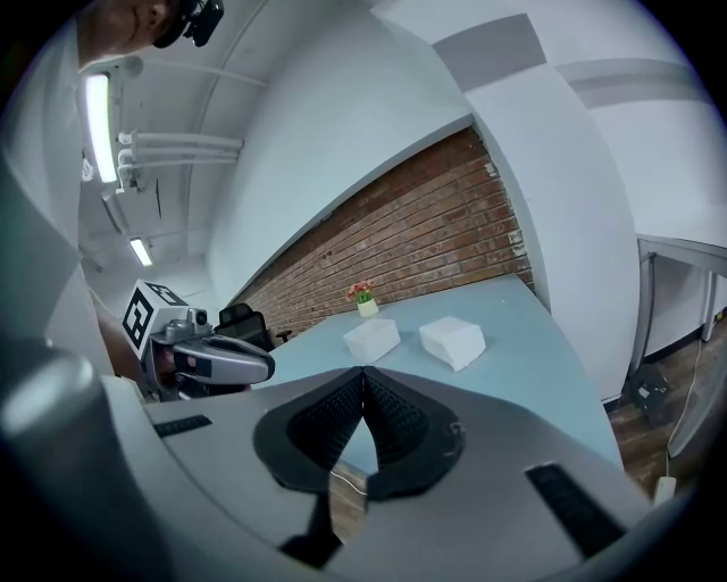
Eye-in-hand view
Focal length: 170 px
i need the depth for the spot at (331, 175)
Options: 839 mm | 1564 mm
839 mm
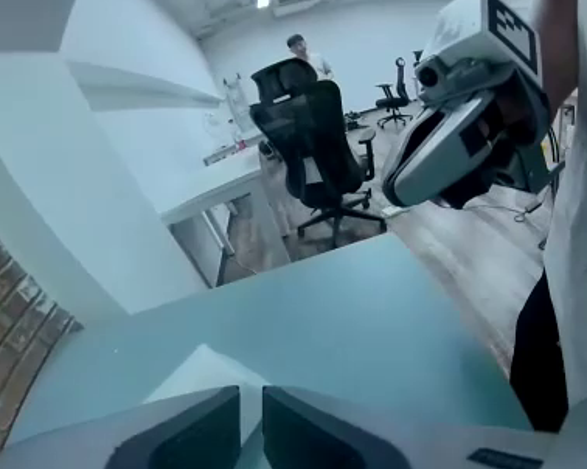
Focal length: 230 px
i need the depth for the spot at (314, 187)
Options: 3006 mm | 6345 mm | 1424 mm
1424 mm
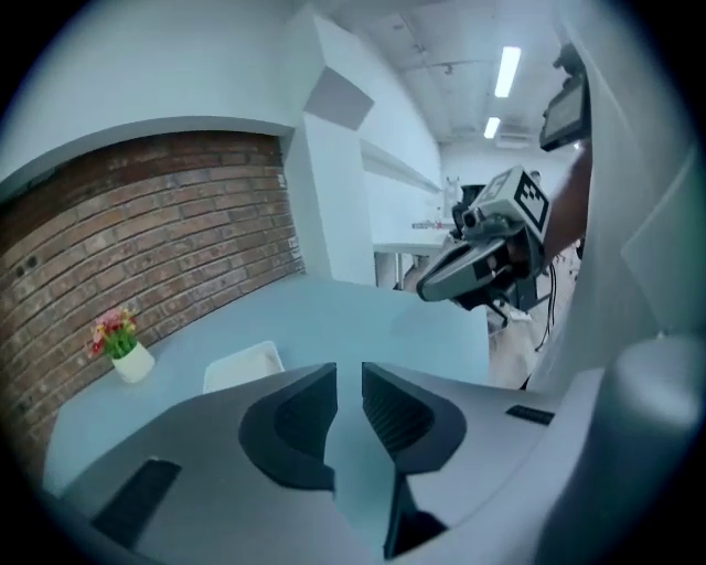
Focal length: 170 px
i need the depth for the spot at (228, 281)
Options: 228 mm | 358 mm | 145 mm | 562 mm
562 mm
